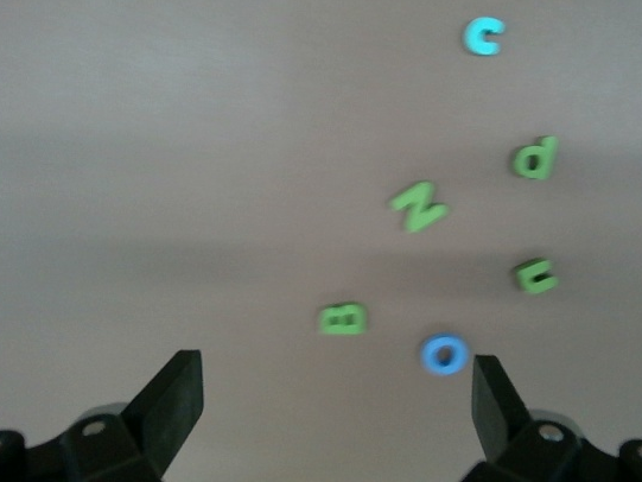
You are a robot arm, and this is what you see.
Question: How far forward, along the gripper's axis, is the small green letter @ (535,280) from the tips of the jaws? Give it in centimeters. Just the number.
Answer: 19.2

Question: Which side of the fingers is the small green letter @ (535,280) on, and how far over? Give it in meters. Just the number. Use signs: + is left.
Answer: -0.141

